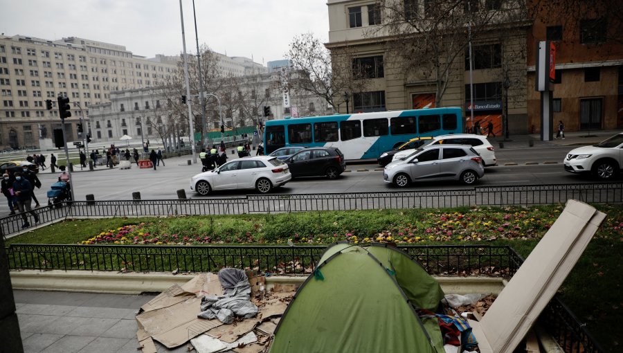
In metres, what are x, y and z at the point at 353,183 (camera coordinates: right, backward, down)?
(1.81, -18.34, 0.31)

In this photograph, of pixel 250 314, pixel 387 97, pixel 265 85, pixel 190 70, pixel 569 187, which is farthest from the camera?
pixel 265 85

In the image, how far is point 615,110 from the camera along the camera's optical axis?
120ft

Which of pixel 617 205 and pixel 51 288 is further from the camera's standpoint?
pixel 617 205

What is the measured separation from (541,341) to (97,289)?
753 centimetres

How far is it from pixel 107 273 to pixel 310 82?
29.4m

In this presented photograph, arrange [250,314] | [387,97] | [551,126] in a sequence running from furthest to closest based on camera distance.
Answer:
[387,97] > [551,126] > [250,314]

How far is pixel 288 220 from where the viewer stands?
1077 cm

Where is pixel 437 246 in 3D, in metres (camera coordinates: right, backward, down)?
(1.98, -6.64, 1.10)

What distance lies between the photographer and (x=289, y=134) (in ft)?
88.4

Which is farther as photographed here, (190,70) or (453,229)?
(190,70)

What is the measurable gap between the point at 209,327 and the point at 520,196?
28.1 feet

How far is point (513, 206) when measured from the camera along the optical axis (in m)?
11.1

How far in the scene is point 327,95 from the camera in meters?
36.1

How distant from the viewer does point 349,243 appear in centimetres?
547

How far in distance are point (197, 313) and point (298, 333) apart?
2284 millimetres

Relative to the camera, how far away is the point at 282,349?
4.91m

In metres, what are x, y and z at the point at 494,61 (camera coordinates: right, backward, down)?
(16.26, -37.59, -10.24)

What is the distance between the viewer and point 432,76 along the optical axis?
38.4 metres

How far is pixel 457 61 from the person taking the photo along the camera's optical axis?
38.1 m

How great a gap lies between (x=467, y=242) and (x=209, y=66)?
45.5 meters

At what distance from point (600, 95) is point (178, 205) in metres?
37.7

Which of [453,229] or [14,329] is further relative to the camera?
[453,229]
